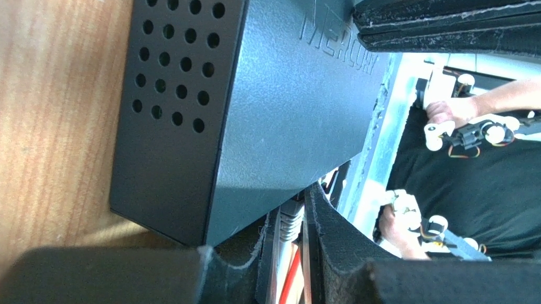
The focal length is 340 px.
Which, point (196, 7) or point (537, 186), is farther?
point (537, 186)

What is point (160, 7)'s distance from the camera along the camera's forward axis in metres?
0.06

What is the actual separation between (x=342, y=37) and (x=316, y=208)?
55 mm

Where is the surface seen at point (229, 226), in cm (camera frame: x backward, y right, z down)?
(-7.5, -0.9, 1.6)

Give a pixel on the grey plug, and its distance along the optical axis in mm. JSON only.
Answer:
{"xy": [291, 225], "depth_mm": 127}

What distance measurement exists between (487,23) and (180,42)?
75mm

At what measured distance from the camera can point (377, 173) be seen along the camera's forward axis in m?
0.52

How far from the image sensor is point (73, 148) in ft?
0.21

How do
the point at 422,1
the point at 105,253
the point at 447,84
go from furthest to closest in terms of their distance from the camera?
the point at 447,84 → the point at 422,1 → the point at 105,253

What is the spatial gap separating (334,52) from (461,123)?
3.103ft

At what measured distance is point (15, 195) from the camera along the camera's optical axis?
5.7 centimetres

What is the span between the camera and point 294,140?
0.309 feet

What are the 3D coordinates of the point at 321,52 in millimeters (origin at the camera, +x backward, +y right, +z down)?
(-93, 14, -28)

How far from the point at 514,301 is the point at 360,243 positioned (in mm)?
50

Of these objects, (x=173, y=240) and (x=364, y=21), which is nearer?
(x=173, y=240)

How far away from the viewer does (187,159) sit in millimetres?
65

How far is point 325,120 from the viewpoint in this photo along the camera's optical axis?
11.5 centimetres

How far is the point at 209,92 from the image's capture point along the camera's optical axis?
0.06m
